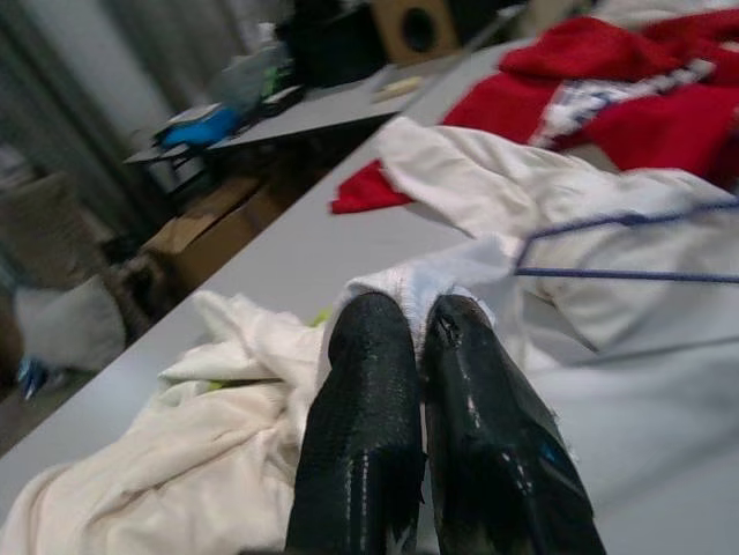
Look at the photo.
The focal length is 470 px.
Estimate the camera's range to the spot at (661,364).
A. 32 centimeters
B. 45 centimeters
A
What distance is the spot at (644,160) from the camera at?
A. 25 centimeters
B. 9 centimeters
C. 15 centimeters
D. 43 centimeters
D
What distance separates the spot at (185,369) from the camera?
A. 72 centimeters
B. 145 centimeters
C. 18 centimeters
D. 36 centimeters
D
